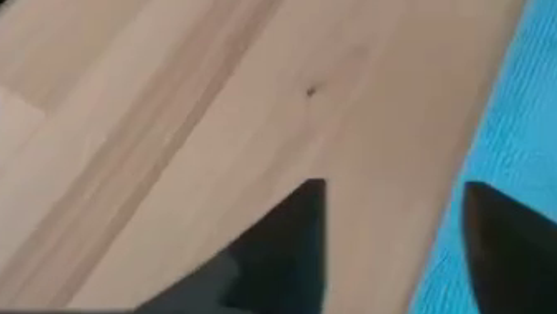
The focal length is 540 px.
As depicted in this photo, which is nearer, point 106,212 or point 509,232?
point 509,232

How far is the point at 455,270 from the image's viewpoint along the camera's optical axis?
0.547 feet

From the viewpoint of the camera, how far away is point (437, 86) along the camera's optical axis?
20.0 cm

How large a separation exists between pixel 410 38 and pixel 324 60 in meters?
0.036

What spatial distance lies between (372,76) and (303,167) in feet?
0.150

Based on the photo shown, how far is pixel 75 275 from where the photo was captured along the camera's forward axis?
177mm

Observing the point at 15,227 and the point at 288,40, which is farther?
the point at 288,40

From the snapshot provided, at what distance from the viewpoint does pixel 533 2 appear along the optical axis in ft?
0.661

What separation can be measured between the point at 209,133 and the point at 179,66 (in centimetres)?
3.0

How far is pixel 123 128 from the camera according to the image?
0.196m

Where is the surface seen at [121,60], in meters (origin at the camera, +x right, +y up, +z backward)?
(-0.058, 0.036, -0.207)

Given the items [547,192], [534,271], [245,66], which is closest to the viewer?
[534,271]

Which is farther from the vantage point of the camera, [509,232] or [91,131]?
[91,131]

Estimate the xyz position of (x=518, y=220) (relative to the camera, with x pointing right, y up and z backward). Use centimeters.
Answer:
(3.9, -1.0, -8.4)

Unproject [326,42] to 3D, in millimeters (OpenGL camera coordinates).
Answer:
(19, 45, -208)

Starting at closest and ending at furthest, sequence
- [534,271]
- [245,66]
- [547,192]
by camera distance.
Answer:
[534,271] → [547,192] → [245,66]

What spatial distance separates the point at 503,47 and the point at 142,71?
5.54 inches

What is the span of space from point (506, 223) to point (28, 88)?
17.7cm

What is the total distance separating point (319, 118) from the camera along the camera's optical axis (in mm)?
196

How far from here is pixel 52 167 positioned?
19.1cm

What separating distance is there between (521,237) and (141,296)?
0.420ft

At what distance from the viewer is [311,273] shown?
0.316 ft

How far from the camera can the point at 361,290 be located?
0.172m
